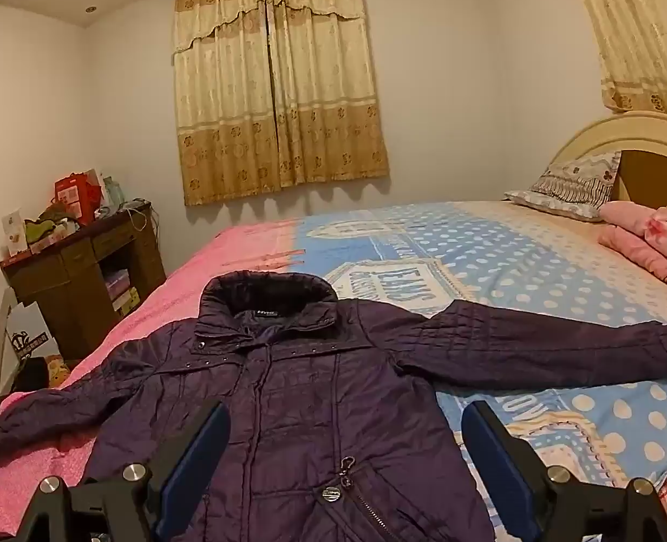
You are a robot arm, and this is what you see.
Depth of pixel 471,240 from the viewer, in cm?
roughly 92.6 centimeters
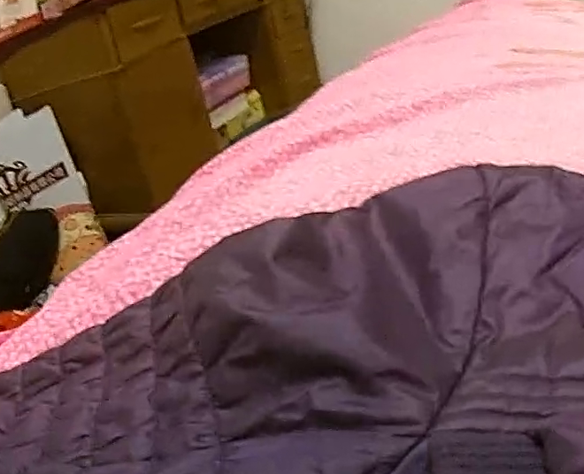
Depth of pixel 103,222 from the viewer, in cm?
roughly 165.6 centimeters
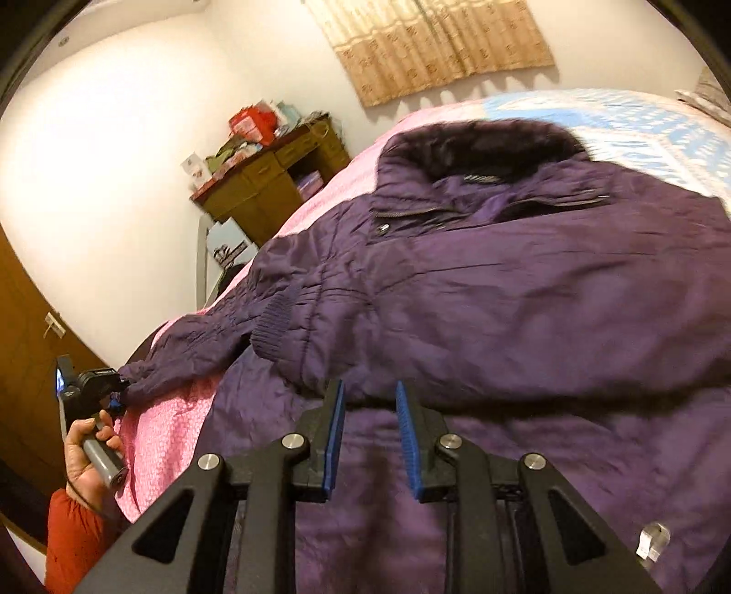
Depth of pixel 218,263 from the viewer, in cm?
roughly 169.6 centimeters
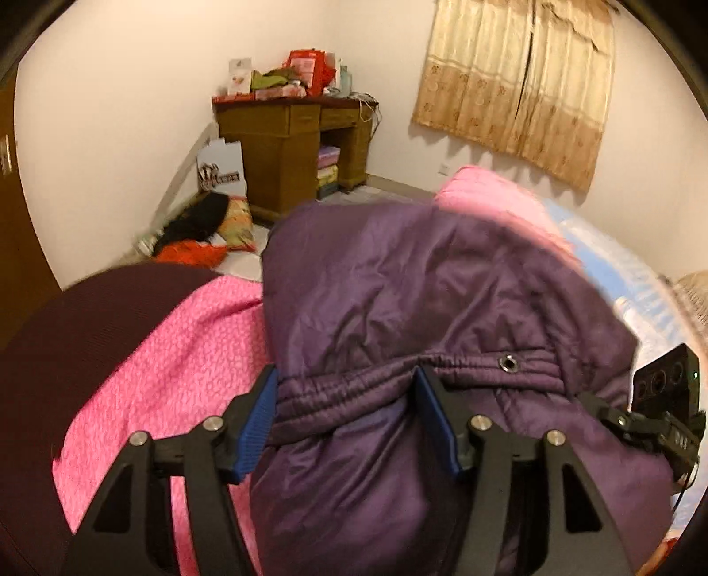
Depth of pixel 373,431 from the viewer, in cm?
roughly 9.6 centimeters
